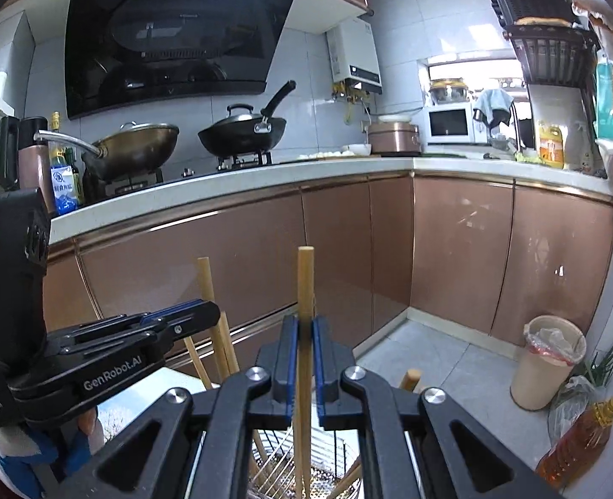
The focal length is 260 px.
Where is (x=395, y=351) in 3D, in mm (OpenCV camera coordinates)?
(394, 453, 1050)

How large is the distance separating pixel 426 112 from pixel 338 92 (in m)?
0.56

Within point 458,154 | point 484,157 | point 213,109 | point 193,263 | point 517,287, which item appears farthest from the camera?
point 458,154

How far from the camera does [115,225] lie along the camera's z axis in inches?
16.27

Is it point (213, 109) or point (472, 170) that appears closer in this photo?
point (472, 170)

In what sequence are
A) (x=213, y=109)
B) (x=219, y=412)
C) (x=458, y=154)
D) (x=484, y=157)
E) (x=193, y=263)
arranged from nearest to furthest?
1. (x=219, y=412)
2. (x=193, y=263)
3. (x=213, y=109)
4. (x=484, y=157)
5. (x=458, y=154)

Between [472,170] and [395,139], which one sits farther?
[395,139]

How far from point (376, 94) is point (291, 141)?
0.80m

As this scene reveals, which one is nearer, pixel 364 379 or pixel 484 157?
pixel 364 379

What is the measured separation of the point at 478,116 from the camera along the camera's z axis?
2.926 feet

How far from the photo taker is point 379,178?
0.88 m

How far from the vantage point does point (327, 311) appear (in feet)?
2.75

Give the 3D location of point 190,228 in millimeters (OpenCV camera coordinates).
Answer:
(-247, -45, 519)

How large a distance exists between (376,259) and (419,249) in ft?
0.95

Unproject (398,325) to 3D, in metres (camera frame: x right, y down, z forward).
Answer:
(0.460, 0.376, 1.203)

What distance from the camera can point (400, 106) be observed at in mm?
1441

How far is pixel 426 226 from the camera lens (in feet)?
3.40

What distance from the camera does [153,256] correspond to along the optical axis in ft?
1.57

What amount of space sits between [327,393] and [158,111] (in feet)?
3.80

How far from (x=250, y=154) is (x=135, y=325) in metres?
0.83

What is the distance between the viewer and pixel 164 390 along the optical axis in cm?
38.4

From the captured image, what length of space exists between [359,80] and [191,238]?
53.26 inches

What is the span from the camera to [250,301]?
64.8 cm
